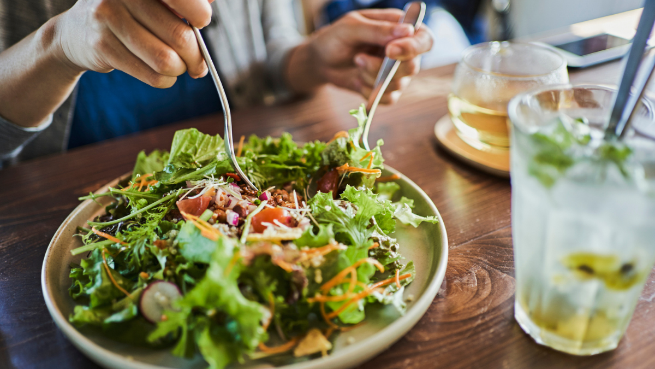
**Okay, the drinking glass near [498, 87] versus the radish slice near [158, 299]: which one's closer to the camera?**
the radish slice

**What's the depth of the wooden coaster near [471, 152] in this frame?**
16.4 inches

**Now determine: the silver fork near [225, 110] or the spot at pixel [271, 277], which is farther from the camera?**
the silver fork near [225, 110]

**Tell me the distance from the camera to the spot at pixel [292, 283].**
9.5 inches

**Tell me the distance between the radish slice near [158, 299] and the silver fork near [225, 110].**
5.1 inches

**The spot at pixel [548, 240] and the spot at pixel [440, 151]: how much farther off is the second one?**
8.5 inches

